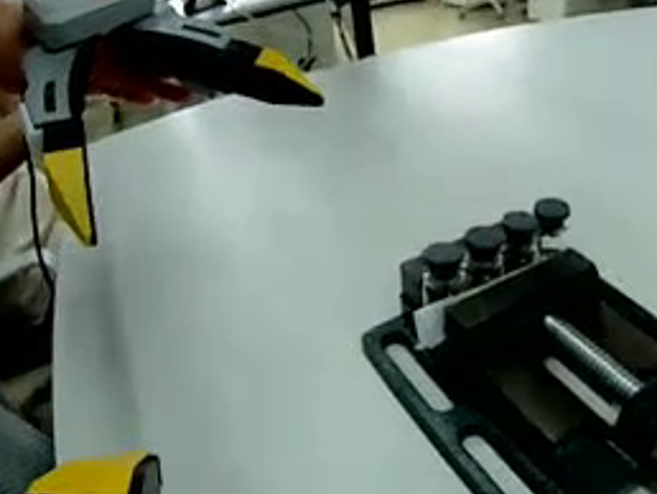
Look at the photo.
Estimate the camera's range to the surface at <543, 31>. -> Approximately 764 millimetres
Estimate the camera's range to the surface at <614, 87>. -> Approximately 539 millimetres
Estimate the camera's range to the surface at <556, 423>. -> Approximately 199 millimetres
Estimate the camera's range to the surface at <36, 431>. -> Approximately 272 millimetres
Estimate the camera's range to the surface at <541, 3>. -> Approximately 3475 millimetres
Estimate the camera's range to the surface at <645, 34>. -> Approximately 719 millimetres
